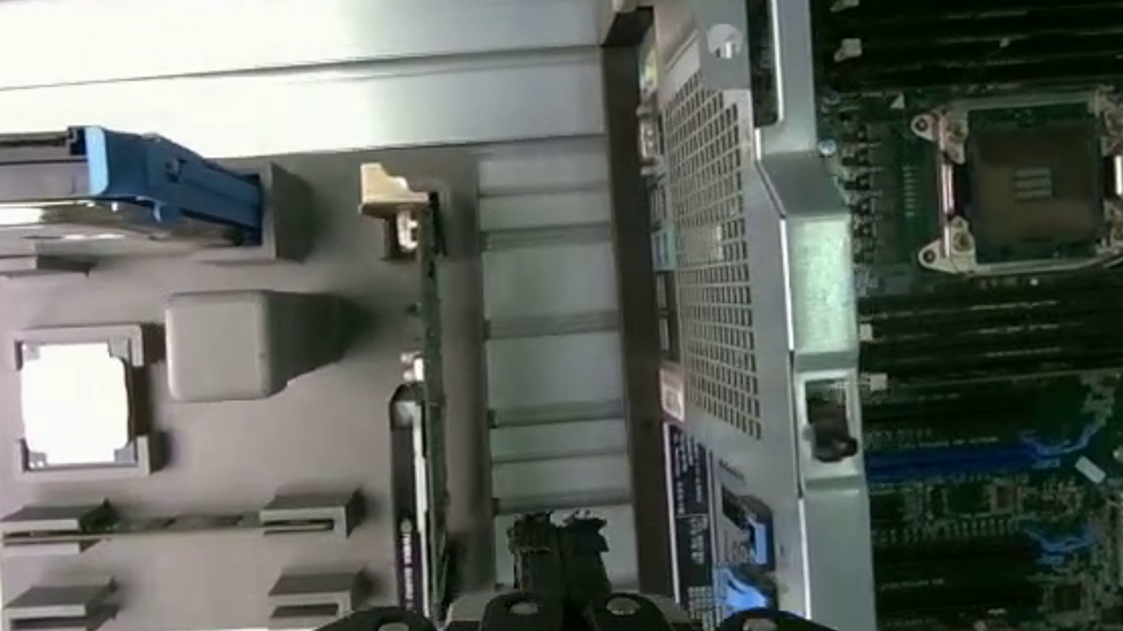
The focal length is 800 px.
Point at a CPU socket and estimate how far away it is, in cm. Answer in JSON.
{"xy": [1032, 172], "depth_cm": 33.8}
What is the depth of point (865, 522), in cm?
19.1
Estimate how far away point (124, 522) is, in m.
0.337
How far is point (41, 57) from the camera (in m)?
0.352
